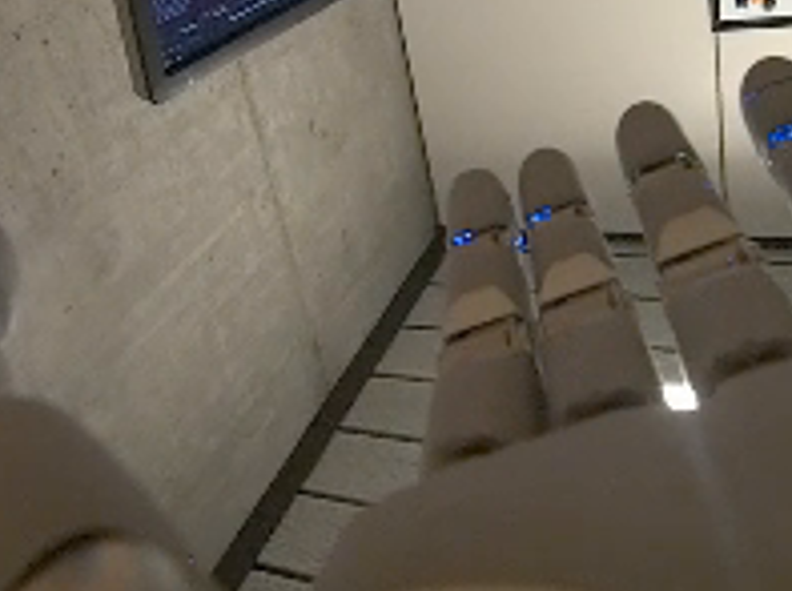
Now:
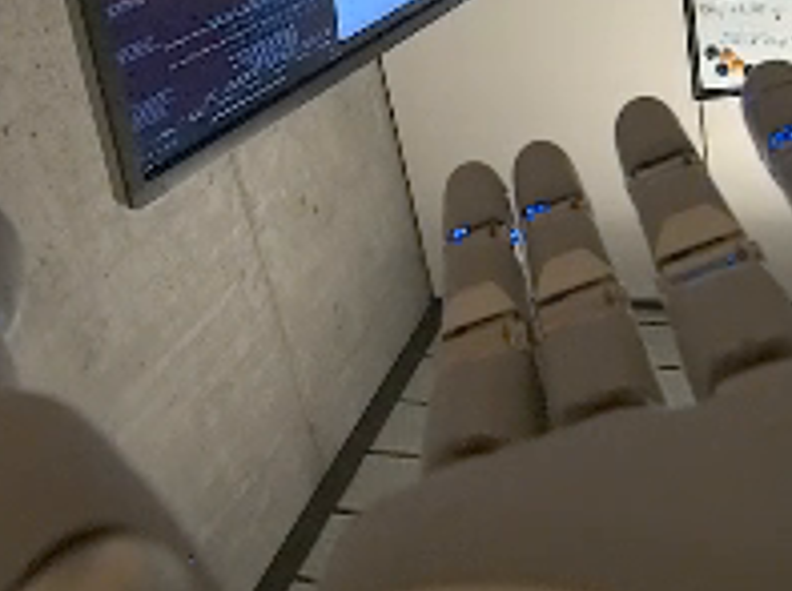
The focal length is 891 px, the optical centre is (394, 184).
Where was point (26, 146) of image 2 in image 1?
[37, 53]
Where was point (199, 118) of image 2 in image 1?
[222, 14]
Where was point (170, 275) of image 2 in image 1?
[180, 191]
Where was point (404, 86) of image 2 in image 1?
[417, 6]
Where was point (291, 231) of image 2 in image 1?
[300, 152]
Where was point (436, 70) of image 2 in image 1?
out of view
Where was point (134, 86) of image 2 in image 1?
out of view
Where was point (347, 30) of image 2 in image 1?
out of view
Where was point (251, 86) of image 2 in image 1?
out of view
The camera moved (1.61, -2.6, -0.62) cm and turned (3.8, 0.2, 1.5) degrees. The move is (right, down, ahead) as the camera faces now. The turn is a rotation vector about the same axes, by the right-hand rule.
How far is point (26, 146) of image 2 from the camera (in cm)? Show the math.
Same point in image 1: (37, 53)
Lens distortion: small, but non-square pixels can throw off triangulation
Depth: about 146.5 cm
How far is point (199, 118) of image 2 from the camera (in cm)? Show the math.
Same point in image 1: (222, 14)
Lens distortion: small, but non-square pixels can throw off triangulation
Depth: about 80.2 cm
